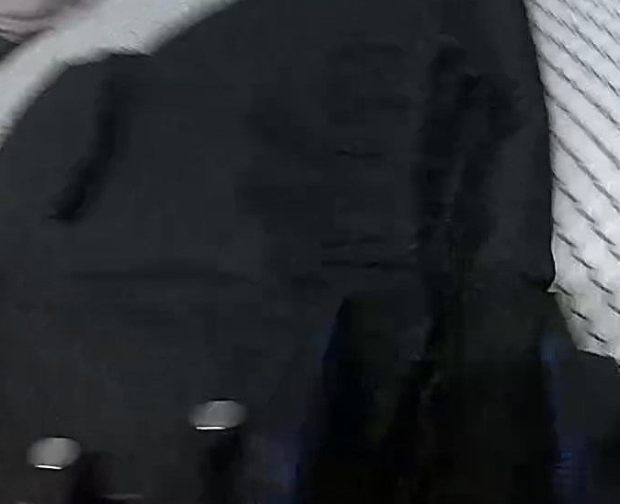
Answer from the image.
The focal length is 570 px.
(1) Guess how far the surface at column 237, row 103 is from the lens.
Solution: About 0.204 metres.
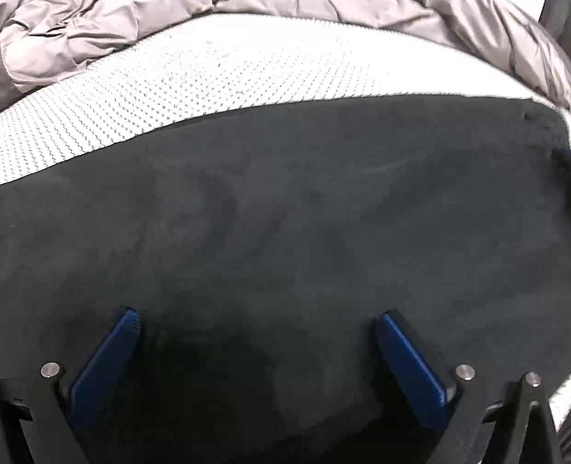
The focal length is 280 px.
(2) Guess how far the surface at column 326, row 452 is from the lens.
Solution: About 0.088 metres.
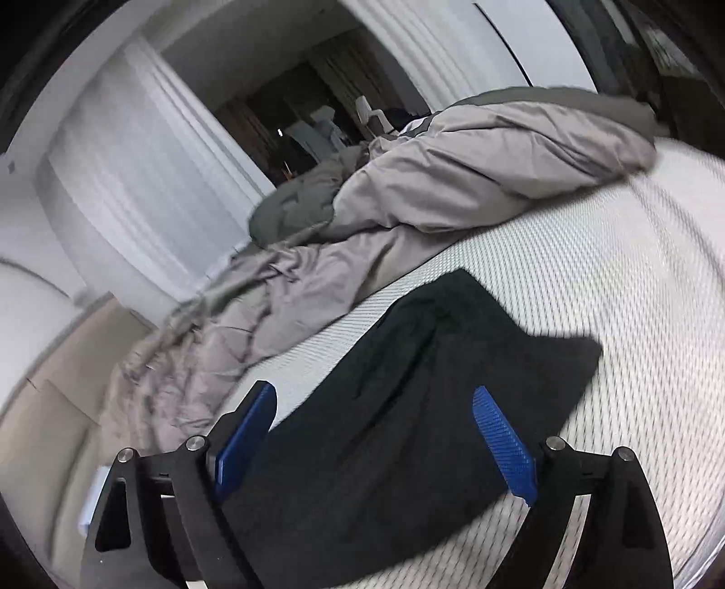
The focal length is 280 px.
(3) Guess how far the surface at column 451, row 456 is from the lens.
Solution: About 0.196 metres.
